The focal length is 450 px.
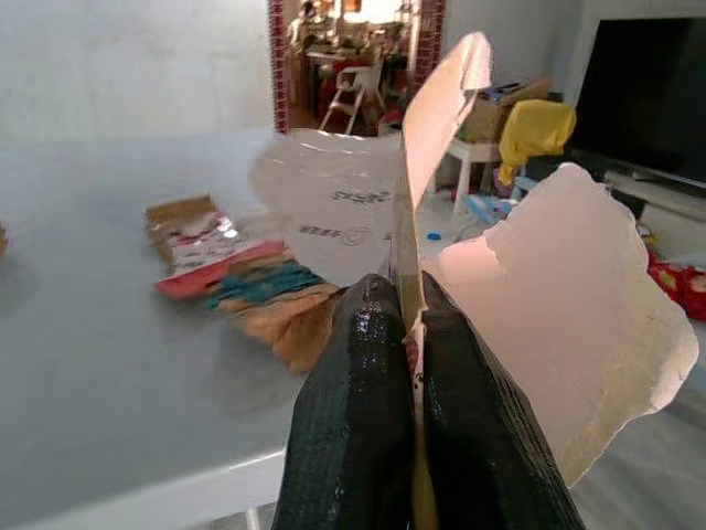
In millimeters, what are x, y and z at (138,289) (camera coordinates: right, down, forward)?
(-180, 24, 374)

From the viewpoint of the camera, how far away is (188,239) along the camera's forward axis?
1.428ft

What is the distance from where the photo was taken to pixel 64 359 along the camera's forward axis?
295 millimetres

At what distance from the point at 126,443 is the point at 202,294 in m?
0.126

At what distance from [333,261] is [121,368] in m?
0.219

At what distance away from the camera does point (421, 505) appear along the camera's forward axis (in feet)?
0.199

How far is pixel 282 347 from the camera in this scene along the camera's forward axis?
11.28 inches

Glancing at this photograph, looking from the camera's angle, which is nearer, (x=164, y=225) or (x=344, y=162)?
(x=344, y=162)

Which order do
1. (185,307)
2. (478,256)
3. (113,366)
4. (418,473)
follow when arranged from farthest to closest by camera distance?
(185,307) > (113,366) > (478,256) > (418,473)

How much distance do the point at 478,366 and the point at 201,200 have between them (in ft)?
1.507

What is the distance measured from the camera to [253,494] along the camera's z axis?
0.776 feet

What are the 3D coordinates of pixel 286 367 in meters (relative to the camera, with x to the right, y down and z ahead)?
(-0.044, 0.069, 0.292)

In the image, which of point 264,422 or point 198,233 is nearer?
point 264,422

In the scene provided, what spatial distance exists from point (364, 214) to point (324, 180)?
2.3 cm

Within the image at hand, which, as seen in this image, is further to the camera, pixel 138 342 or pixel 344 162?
pixel 138 342

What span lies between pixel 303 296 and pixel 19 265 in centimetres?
28.9

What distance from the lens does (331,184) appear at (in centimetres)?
15.7

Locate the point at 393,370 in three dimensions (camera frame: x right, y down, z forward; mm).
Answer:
(6, 15, 62)

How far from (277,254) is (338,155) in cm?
21.8

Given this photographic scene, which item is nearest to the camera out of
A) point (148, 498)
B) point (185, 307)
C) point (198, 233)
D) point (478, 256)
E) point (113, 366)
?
point (478, 256)

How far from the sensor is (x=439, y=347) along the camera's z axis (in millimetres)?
66

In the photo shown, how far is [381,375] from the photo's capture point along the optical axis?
6.1cm

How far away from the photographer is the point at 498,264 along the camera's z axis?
0.433 ft
